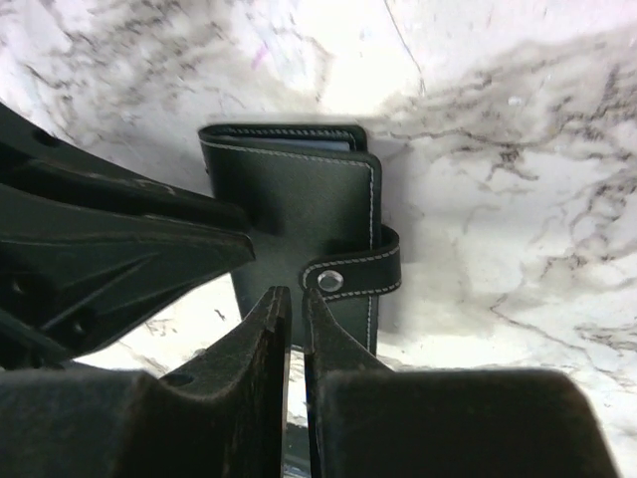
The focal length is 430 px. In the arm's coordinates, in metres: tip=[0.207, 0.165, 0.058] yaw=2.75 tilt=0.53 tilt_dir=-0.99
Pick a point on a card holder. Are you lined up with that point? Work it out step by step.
Card holder: at (295, 171)
Spot straight below the gripper: (321, 263)
Error right in the image ≈ -0.016 m
Error up in the image ≈ 0.030 m
Image right, in the arm's axes = (cos(yaw), sin(yaw)) = (cos(2.75), sin(2.75)) = (-0.924, 0.382)
Image up, in the arm's axes = (-sin(yaw), cos(yaw)) = (-0.382, -0.924)
Move = error right · image right + error up · image up = -0.016 · (-0.924, 0.382) + 0.030 · (-0.382, -0.924) = (0.003, -0.034) m
Target = tip + move = (0.207, 0.165) + (0.003, -0.034) = (0.210, 0.131) m
Length of the move = √(0.003² + (-0.034)²) = 0.034 m
Lined up (within 0.02 m)? 0.034 ≥ 0.02, so no
